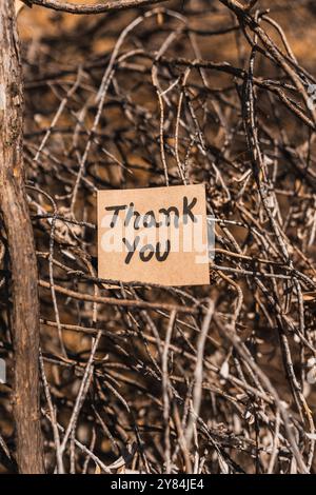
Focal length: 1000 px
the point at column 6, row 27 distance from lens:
35 inches
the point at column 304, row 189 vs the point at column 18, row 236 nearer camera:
the point at column 18, row 236
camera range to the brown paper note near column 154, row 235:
37 inches
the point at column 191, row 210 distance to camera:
37 inches
